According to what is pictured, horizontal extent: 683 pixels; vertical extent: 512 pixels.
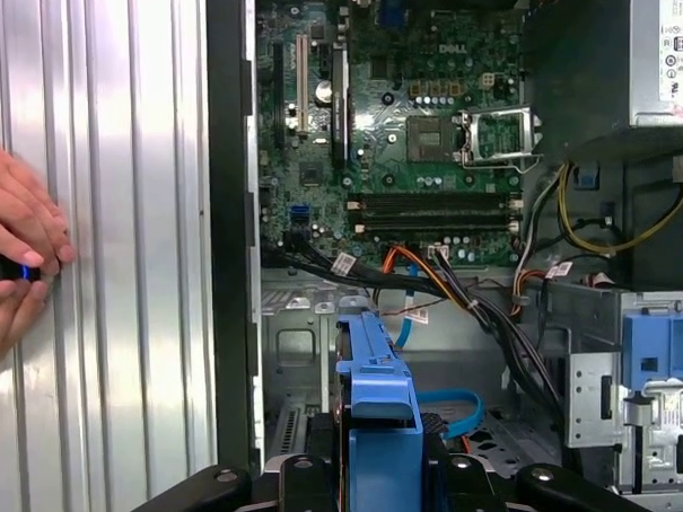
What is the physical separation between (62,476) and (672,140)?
599 millimetres

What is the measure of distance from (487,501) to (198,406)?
1.285 ft

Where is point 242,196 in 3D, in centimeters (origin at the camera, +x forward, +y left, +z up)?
(25.7, 5.7, 3.4)

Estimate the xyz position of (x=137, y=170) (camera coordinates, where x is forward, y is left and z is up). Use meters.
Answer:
(0.427, 0.194, 0.081)

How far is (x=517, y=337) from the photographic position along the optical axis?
1.156ft

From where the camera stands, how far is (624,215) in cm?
43.2

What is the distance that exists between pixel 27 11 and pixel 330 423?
490 mm

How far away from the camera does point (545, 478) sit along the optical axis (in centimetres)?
10.6

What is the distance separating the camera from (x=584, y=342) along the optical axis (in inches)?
12.56

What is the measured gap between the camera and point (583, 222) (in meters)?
0.430

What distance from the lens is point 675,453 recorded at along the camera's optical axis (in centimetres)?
28.5

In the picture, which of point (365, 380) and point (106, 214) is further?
point (106, 214)

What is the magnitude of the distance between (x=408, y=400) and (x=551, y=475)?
4.0 cm

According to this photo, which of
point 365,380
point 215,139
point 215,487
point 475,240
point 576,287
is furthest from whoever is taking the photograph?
point 475,240

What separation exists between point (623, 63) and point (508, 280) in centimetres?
20.7

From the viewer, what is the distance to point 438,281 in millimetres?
366

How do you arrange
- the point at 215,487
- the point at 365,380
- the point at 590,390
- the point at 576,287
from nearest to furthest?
the point at 215,487 < the point at 365,380 < the point at 590,390 < the point at 576,287

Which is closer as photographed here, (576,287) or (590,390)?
(590,390)

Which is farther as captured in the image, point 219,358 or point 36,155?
point 36,155

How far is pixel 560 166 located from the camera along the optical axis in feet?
1.376

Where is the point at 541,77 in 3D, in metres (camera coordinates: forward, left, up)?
(0.396, -0.178, 0.159)

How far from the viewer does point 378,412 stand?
0.414ft

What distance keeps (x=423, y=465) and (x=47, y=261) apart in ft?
1.320
